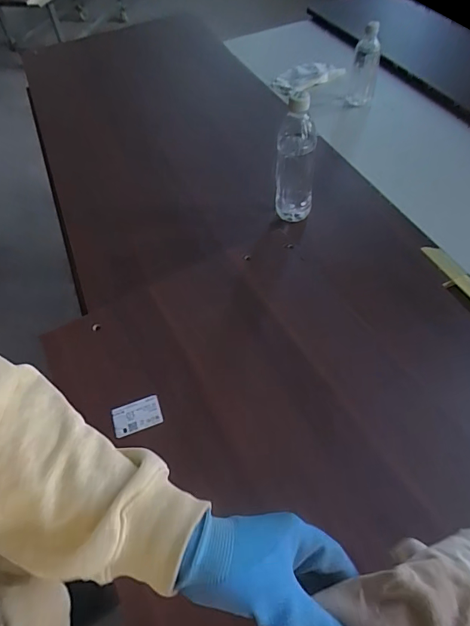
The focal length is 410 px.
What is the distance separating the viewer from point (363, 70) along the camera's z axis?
105.1 centimetres

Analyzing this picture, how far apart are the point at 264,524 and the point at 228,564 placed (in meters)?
0.042

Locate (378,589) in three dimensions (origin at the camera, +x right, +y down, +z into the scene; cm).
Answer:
(10.1, 19.4, 28.5)

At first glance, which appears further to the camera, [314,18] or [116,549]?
[314,18]

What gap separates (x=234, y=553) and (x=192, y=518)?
0.117 feet

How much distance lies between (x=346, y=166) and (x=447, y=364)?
1.804ft

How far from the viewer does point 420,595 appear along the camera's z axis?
0.905ft

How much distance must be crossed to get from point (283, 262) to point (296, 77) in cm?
86.3

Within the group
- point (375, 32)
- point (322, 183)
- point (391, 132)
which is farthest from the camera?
point (391, 132)

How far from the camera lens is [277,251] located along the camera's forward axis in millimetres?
705

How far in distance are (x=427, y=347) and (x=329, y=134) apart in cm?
74.0

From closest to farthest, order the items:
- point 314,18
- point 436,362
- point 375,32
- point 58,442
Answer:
point 58,442 → point 436,362 → point 375,32 → point 314,18

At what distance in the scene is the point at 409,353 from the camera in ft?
1.981

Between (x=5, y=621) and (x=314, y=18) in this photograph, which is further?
(x=314, y=18)

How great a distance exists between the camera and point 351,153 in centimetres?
112.3

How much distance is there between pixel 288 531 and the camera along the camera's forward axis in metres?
0.291

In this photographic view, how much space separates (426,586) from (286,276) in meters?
0.481

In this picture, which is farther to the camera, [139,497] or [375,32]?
[375,32]

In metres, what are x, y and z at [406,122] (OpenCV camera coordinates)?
(0.466, -0.520, 1.105)

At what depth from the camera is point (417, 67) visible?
1.202m

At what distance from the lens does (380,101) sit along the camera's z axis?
109.3 cm

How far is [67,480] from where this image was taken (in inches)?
10.97

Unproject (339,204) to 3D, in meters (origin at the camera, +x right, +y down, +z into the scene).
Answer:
(0.221, -0.229, 0.858)
